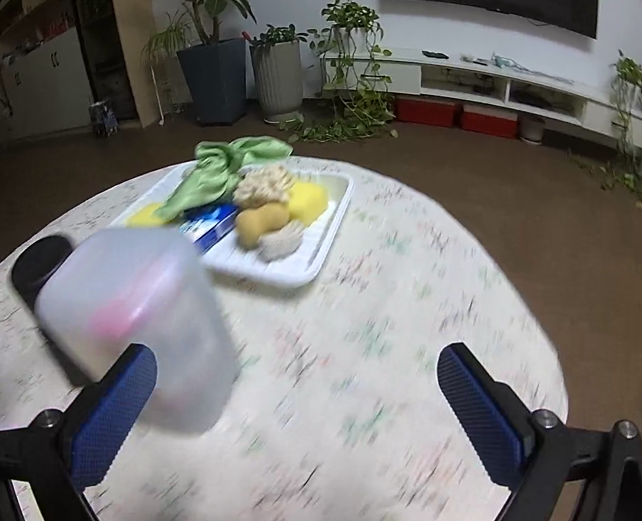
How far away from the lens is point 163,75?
2.056m

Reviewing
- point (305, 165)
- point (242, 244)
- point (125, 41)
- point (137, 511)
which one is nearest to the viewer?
point (137, 511)

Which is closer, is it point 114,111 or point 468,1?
point 468,1

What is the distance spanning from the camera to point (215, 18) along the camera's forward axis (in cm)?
159.2

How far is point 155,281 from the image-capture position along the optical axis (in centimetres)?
16.9

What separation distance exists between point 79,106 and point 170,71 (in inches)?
39.25

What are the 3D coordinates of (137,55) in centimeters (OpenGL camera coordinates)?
(-131.1, 149.8, -189.5)

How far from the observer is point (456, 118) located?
1.802 m

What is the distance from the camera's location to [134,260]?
0.597 ft

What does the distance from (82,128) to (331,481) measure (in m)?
3.292

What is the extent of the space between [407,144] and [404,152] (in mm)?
109

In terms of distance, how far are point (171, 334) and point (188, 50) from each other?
2.051 m

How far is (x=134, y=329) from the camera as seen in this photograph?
0.153 metres

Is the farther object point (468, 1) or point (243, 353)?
point (468, 1)

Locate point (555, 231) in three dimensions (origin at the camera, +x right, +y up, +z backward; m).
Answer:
(0.927, 0.103, -1.110)

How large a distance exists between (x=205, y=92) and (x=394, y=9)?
125.7cm

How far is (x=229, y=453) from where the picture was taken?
0.212 m

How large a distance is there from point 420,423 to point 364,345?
0.270ft

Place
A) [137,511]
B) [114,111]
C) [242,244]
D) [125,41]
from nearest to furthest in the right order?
1. [137,511]
2. [242,244]
3. [125,41]
4. [114,111]

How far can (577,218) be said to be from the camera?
1.164 m

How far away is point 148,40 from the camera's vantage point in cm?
192.5

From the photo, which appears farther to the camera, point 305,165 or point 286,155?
point 305,165

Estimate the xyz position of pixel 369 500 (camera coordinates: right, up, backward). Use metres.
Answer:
(0.035, -0.160, -0.185)
